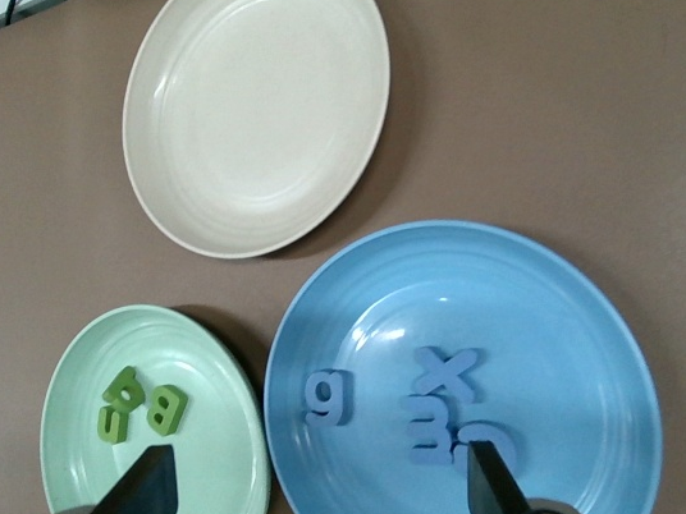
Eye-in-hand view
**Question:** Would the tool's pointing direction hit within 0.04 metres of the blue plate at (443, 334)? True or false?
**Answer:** false

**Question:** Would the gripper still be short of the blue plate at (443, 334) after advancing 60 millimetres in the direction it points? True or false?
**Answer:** true

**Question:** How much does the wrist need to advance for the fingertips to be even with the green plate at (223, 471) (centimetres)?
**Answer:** It's 15.5 centimetres.

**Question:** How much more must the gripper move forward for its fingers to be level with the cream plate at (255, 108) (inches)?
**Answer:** Estimated 7.5 inches.

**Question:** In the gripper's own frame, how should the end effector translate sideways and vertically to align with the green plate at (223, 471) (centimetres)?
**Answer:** You'd move 7.6 centimetres left and 9.3 centimetres down.

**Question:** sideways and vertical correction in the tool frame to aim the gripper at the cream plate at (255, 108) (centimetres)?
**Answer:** Go 5.6 centimetres left and 14.8 centimetres up.

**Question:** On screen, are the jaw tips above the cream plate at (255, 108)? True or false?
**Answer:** False.

